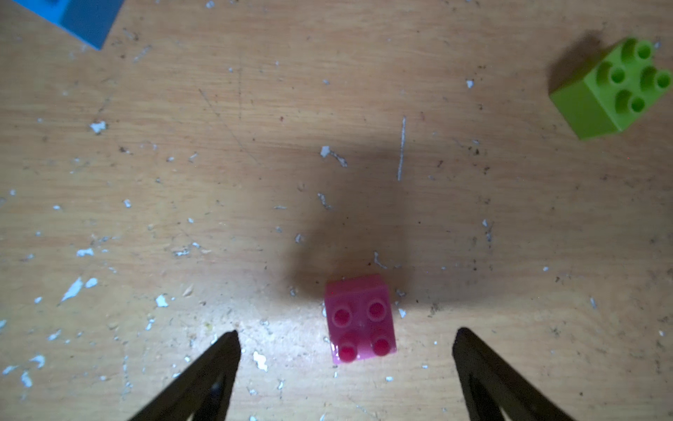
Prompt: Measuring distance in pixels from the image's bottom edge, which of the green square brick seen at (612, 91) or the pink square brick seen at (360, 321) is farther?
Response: the green square brick

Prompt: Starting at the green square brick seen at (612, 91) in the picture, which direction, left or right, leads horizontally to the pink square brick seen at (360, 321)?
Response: left

